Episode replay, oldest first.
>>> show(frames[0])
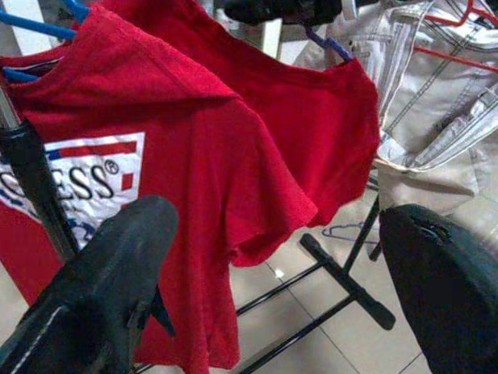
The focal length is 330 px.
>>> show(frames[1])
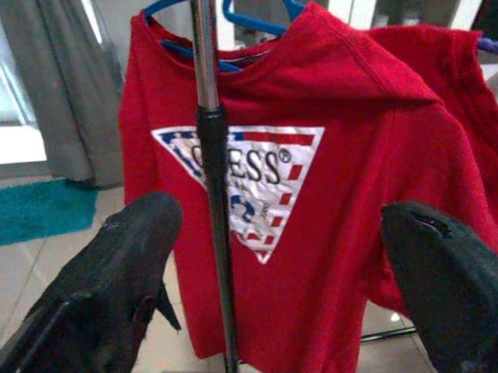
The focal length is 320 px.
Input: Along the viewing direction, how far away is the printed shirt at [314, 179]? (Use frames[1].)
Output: around 0.322 m
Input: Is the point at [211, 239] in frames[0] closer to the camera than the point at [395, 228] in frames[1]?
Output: no
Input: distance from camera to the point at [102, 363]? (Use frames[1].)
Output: around 0.063 m
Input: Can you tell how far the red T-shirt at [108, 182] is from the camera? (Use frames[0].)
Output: around 0.324 m
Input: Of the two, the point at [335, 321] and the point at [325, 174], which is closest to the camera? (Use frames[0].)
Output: the point at [325, 174]
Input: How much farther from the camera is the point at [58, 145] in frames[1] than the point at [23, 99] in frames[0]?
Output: 0.861 m
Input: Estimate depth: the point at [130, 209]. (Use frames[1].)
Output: around 0.082 m
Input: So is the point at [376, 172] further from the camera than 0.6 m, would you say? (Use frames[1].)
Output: no
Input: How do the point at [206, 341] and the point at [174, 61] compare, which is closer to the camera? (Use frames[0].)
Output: the point at [174, 61]
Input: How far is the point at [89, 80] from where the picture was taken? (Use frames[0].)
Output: around 0.230 m
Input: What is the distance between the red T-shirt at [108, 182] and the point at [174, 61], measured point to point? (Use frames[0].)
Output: around 0.160 m
